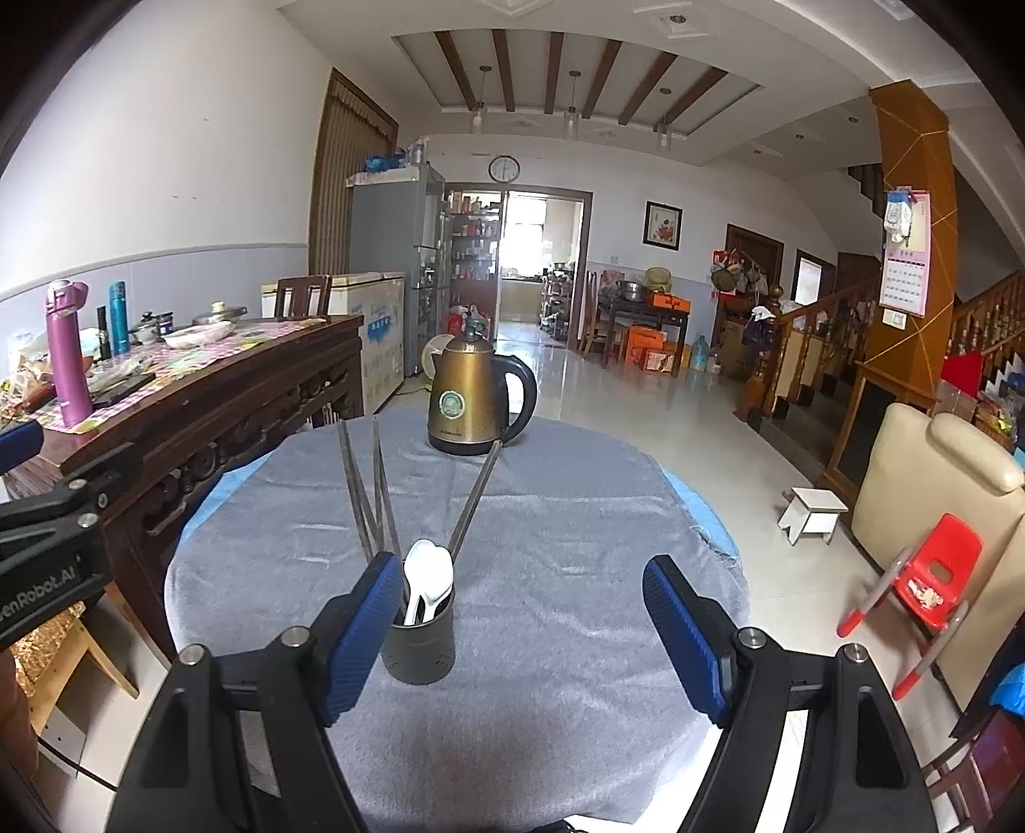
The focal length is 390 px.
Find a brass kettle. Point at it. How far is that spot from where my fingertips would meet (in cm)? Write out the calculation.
Where the fingertips would meet: at (522, 560), depth ≈ 12.9 cm
Brass kettle: at (467, 414), depth ≈ 71.8 cm
Forward = object depth - fingertip depth = 71.8 - 12.9 = 58.9 cm
Right of the fingertips ≈ -9.5 cm
Down from the fingertips ≈ -10.4 cm
Distance = √(forward² + right² + down²) = √(58.9² + (-9.5)² + (-10.4)²) = 60.6 cm
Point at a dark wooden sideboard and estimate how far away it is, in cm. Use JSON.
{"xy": [225, 414], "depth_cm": 56.1}
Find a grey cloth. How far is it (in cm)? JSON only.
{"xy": [560, 712], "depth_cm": 30.8}
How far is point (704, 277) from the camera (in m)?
4.357
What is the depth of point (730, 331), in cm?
439.4
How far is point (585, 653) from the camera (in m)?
0.372
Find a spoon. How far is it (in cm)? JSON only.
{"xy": [428, 565], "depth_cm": 31.2}
